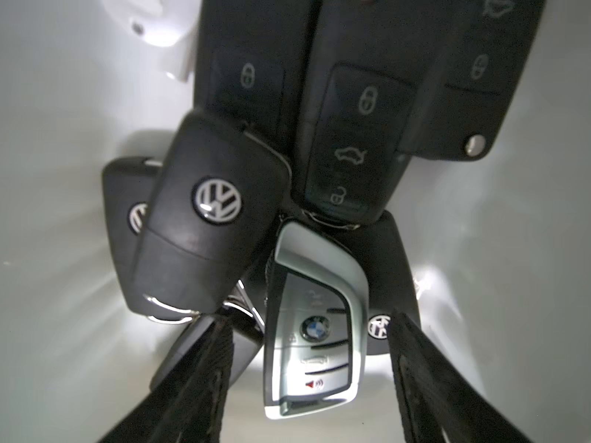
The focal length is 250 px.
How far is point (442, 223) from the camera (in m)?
0.12
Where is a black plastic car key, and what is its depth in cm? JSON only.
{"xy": [461, 45], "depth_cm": 7.9}
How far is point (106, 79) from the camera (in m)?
0.10
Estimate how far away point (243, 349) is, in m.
0.12
